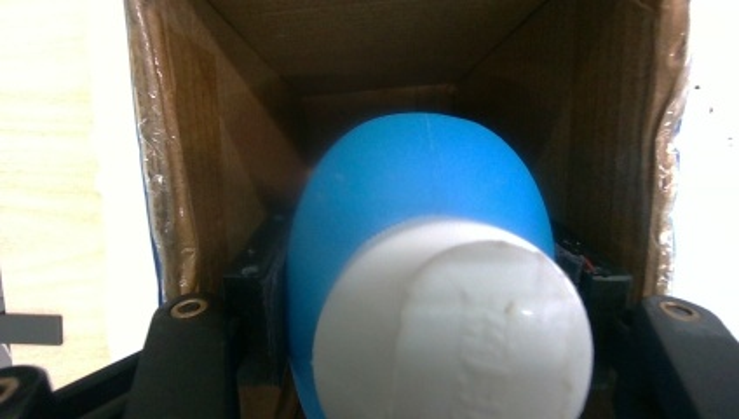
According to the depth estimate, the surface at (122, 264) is twenty-five centimetres from the camera.
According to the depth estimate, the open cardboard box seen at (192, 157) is seven centimetres from the camera.
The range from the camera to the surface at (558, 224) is nine centimetres.
